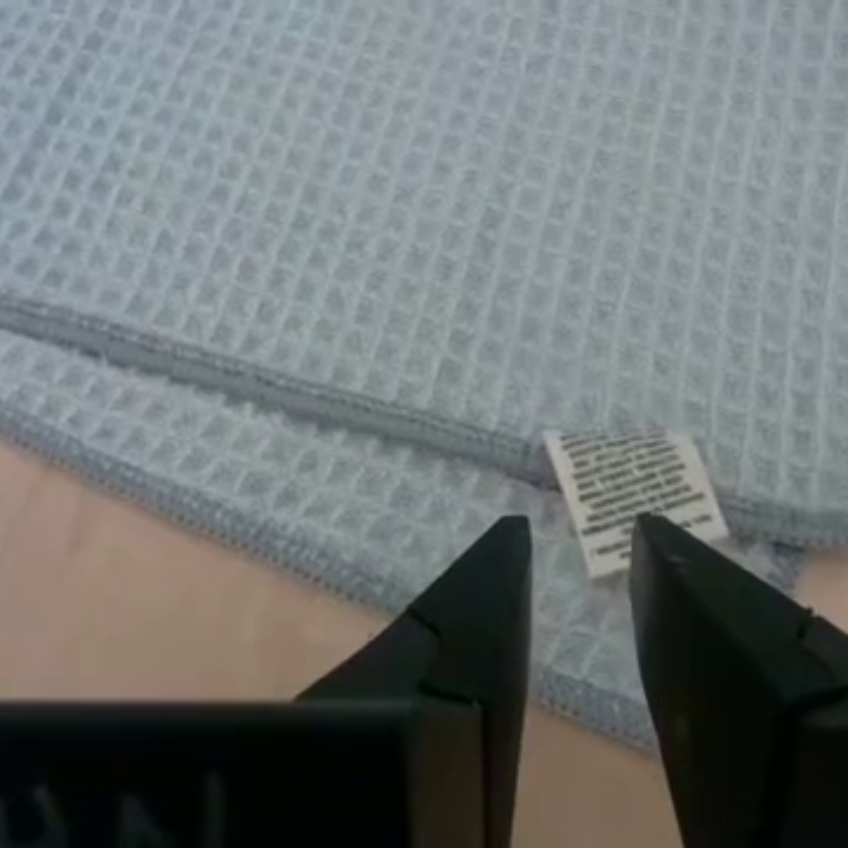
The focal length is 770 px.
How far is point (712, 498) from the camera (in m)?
0.15
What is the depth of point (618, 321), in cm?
16.8
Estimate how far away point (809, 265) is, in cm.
17.3
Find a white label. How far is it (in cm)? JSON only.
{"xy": [634, 493], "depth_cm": 14.9}
